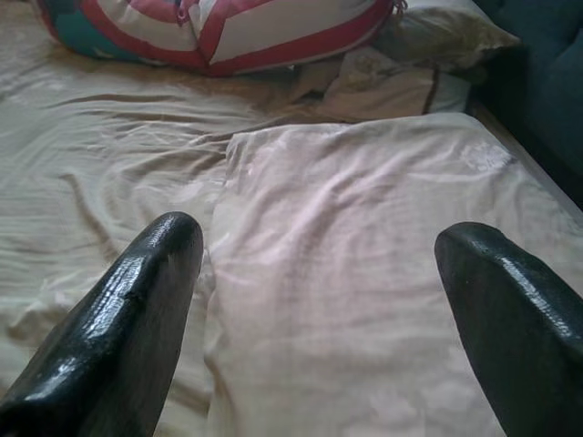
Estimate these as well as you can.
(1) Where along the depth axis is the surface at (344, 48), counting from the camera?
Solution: 69.6cm
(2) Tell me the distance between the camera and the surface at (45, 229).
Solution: 48.5cm
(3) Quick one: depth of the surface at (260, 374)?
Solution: 25.6cm
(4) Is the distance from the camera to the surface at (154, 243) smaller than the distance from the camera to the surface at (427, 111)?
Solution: yes
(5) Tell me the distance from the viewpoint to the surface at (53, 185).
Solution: 55.4cm
